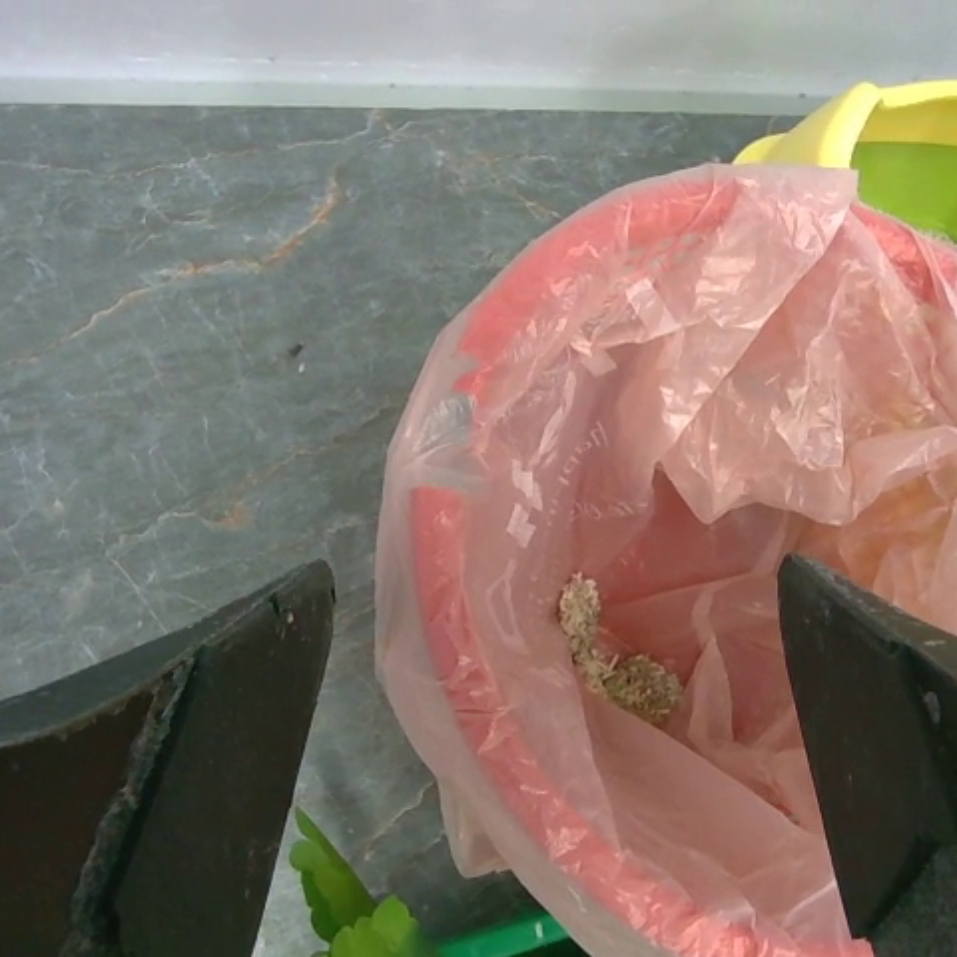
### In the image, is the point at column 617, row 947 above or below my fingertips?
below

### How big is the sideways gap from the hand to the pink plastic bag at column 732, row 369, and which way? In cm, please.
right 6.5

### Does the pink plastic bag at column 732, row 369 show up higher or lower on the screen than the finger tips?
higher

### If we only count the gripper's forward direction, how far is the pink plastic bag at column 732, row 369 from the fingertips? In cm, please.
13.4

